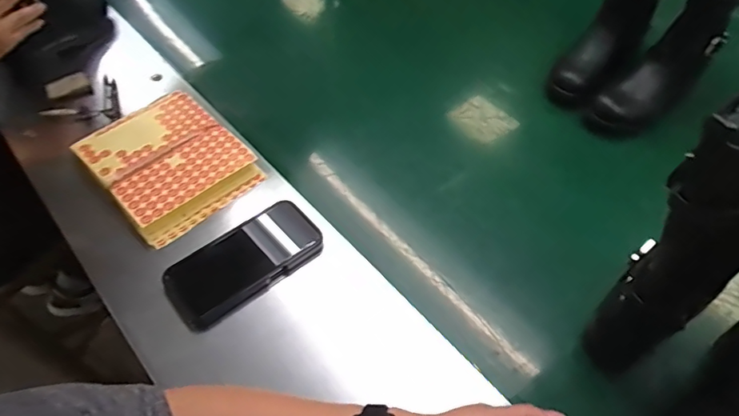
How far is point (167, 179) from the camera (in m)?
0.63
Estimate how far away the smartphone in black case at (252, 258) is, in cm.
57.5
